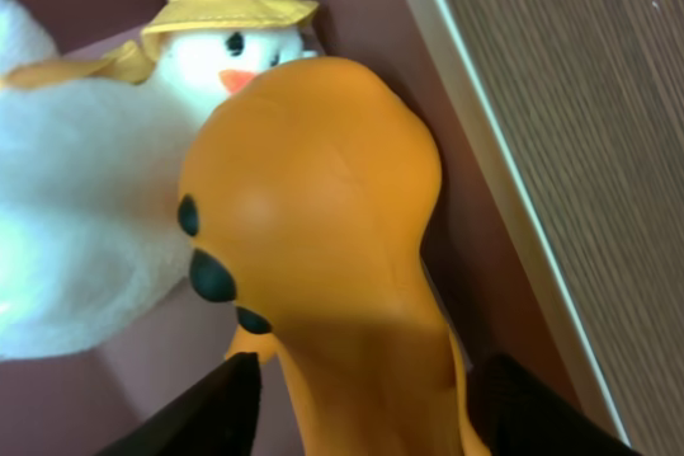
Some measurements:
If the arm was aimed at the orange rubber duck at x=310, y=184 but stopped at the white plush duck at x=76, y=144, on which side of its target did it miss, right or left?

left

The white plush duck at x=76, y=144 is not as close as the orange rubber duck at x=310, y=184 to which side edge of the photo, left or right?

right

